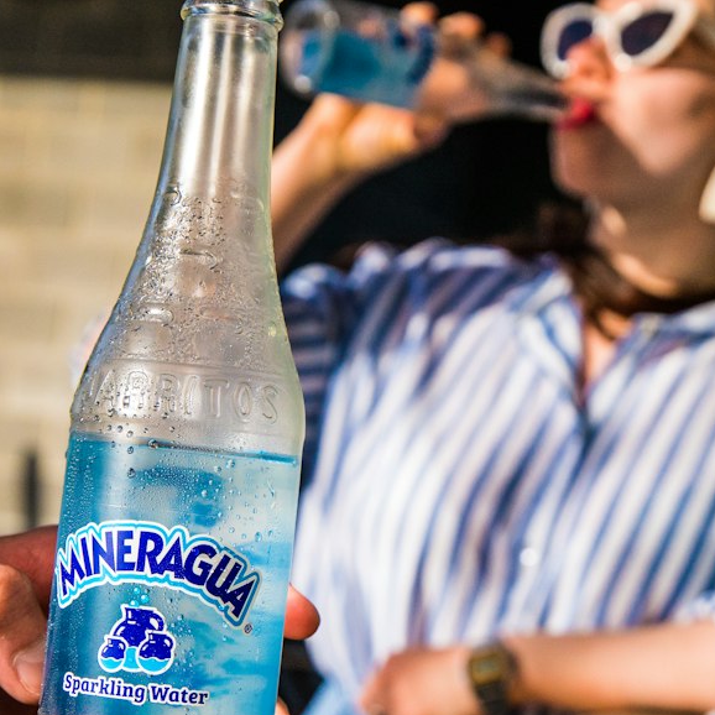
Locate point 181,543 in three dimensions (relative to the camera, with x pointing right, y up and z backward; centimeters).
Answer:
(-8, -8, -73)

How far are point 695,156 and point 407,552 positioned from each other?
2.03 feet

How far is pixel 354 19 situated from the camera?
2.01 m

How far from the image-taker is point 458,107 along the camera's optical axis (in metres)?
2.19

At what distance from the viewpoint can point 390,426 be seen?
2104mm

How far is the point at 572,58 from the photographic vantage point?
2098 millimetres

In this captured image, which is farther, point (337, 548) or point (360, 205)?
point (360, 205)

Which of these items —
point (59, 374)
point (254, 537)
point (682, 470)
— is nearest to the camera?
point (254, 537)

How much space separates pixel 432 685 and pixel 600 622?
343 mm

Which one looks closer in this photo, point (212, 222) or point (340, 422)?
point (212, 222)

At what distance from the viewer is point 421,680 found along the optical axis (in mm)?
1657

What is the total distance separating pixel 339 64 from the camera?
203cm

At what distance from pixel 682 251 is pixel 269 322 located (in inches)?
54.4

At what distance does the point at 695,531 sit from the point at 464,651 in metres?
0.41

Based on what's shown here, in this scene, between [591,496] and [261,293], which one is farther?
[591,496]

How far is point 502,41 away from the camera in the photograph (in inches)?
86.6

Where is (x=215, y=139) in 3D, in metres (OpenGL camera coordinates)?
(-0.07, 0.11, -0.83)

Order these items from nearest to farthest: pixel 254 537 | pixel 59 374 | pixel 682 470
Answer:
pixel 254 537
pixel 682 470
pixel 59 374

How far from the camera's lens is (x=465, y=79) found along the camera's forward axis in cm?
220

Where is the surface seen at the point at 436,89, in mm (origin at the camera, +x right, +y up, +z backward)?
(100, 342, -2138)

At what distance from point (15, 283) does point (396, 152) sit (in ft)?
10.7

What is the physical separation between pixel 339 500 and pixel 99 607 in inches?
54.0

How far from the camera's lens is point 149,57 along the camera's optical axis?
5.08m
